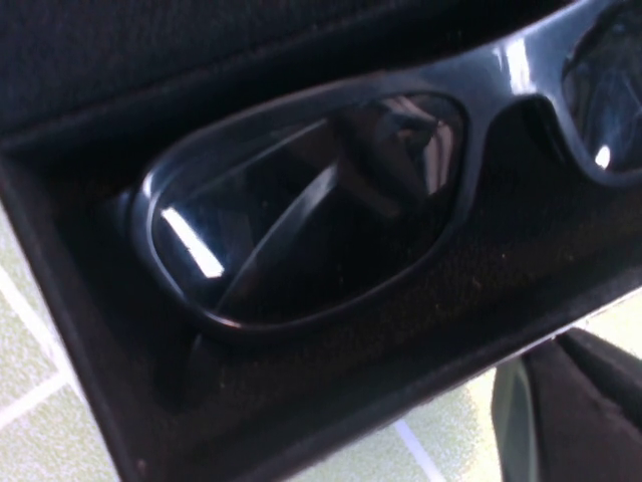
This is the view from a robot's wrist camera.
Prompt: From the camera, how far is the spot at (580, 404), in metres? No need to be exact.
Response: About 0.08 metres from the camera.

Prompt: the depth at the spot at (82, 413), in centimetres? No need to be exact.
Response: Its depth is about 12 centimetres.

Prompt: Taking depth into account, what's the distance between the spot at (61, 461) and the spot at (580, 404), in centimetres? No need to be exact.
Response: 9 centimetres or so.

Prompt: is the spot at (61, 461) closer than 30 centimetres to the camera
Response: Yes

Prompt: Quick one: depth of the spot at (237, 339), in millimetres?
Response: Maybe 92 millimetres.

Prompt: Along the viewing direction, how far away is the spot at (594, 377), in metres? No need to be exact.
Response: About 0.09 metres.

